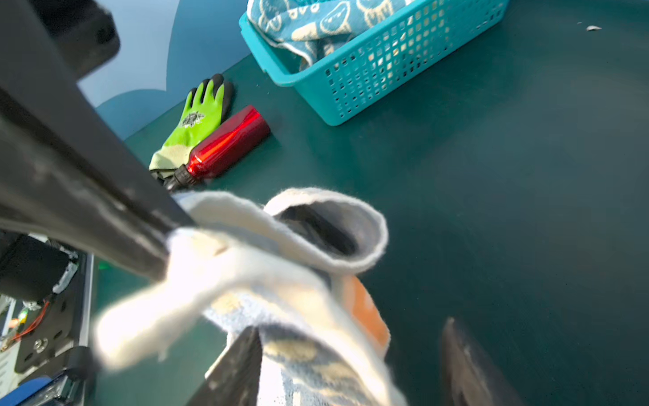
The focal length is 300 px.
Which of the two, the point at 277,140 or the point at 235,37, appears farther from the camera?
the point at 235,37

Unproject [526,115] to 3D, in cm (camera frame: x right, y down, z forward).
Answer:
(20.8, -8.6, 29.2)

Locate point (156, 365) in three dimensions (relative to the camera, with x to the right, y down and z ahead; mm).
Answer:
(-159, 143, 310)

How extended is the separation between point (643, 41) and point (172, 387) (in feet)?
1.84

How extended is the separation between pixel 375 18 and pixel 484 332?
13.53 inches

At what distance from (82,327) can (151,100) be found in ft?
1.43

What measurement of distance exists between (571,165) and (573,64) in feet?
0.44

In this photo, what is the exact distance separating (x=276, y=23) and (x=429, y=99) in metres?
0.26

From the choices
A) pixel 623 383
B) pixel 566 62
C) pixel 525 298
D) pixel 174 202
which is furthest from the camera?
pixel 566 62

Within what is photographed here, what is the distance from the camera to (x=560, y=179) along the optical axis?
247mm

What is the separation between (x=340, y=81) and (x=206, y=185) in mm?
237

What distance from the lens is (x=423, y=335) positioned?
233 millimetres

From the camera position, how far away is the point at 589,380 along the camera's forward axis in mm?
185

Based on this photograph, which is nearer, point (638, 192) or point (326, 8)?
point (638, 192)

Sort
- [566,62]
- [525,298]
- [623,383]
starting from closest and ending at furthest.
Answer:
1. [623,383]
2. [525,298]
3. [566,62]

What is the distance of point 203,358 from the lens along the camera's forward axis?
0.969 ft

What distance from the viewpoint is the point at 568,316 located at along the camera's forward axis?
0.667 feet

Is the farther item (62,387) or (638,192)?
(62,387)

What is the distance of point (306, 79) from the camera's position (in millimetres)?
294

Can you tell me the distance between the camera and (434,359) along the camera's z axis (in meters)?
0.22

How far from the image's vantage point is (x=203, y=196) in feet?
0.25

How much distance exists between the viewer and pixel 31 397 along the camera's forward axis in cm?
31.0

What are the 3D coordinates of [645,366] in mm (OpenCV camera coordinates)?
(189, 89, 178)
